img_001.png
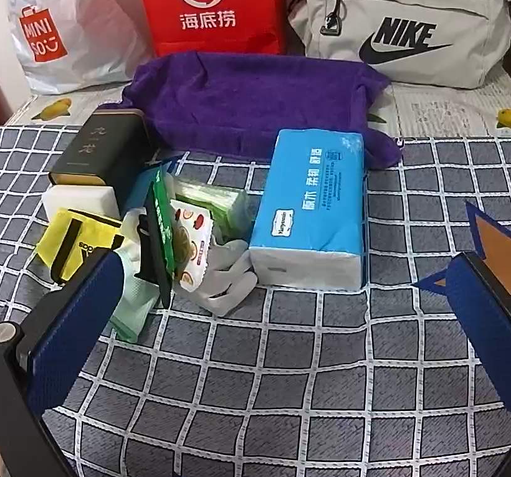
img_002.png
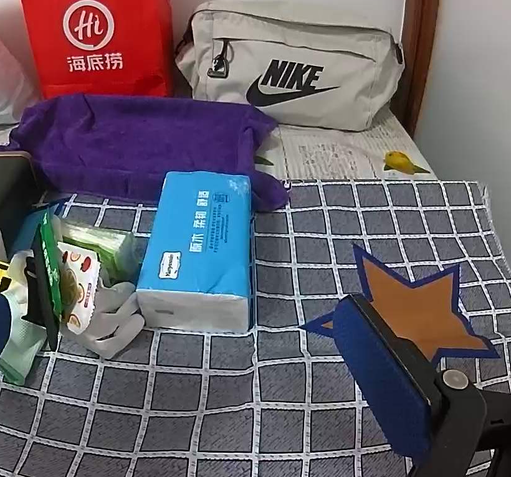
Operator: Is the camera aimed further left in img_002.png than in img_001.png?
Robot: No
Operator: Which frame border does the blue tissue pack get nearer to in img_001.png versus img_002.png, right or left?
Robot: Right
